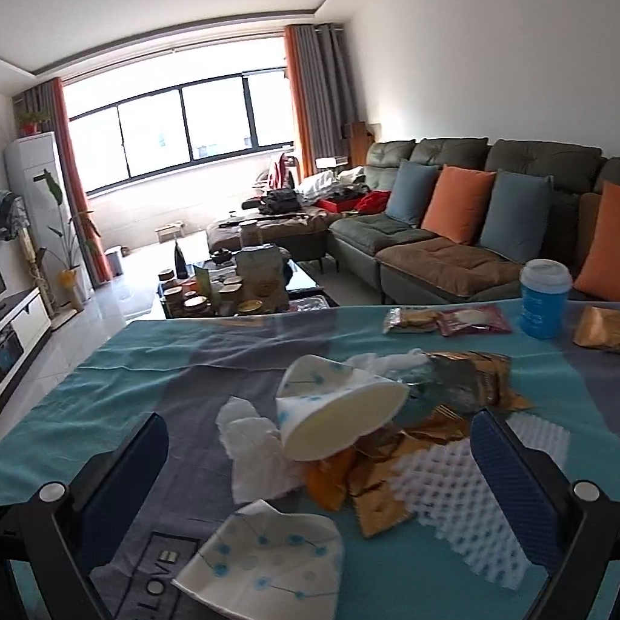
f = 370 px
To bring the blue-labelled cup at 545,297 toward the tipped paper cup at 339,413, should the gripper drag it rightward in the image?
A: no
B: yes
A
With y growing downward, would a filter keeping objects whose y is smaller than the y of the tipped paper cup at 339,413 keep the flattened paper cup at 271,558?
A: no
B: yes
A
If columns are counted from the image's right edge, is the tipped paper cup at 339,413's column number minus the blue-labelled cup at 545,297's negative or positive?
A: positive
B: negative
A
